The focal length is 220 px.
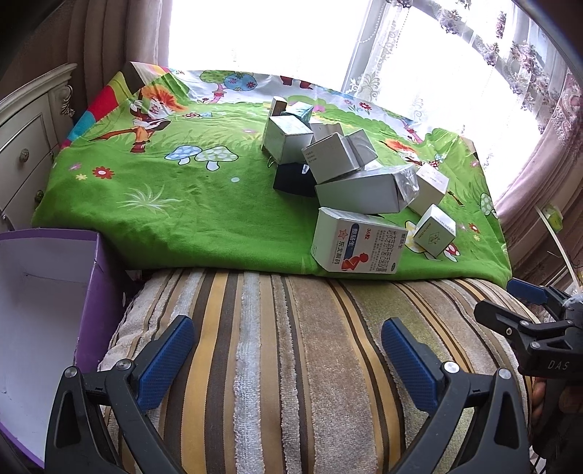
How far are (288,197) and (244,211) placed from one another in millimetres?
55

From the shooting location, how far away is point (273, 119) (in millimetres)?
214

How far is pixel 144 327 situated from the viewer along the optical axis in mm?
108

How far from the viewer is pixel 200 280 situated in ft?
0.501

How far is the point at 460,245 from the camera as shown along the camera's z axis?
267mm

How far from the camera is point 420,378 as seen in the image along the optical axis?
65 mm

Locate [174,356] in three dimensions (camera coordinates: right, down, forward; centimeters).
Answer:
(-4.9, 4.5, 8.1)

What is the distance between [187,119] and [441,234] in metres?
0.464

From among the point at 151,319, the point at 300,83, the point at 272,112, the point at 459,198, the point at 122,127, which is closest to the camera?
the point at 151,319

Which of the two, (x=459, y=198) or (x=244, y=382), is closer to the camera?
(x=244, y=382)

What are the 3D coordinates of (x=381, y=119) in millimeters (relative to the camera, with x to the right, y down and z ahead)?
(294, -415, 571)

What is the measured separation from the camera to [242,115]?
1.294ft

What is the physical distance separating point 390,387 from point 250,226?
0.171 meters

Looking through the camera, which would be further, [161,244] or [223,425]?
[161,244]

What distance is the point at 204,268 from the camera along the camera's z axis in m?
0.170

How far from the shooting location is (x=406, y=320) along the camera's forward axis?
13.3 cm

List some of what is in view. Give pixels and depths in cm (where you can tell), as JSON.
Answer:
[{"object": "long silver box", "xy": [364, 193], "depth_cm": 18.6}, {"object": "green cartoon-print cloth", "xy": [190, 215], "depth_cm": 19.6}, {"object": "striped towel", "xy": [292, 346], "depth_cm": 10.4}, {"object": "cream drawer cabinet", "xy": [26, 146]}]

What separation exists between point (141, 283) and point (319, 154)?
0.213 m
